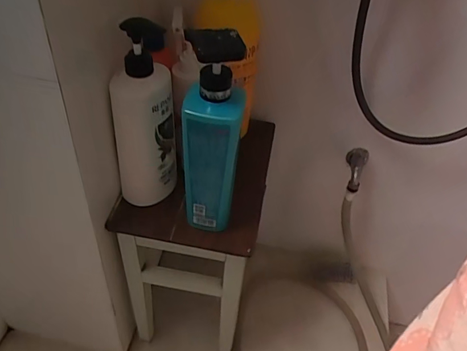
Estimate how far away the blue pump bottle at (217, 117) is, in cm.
53.2
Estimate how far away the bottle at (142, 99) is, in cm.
60.2
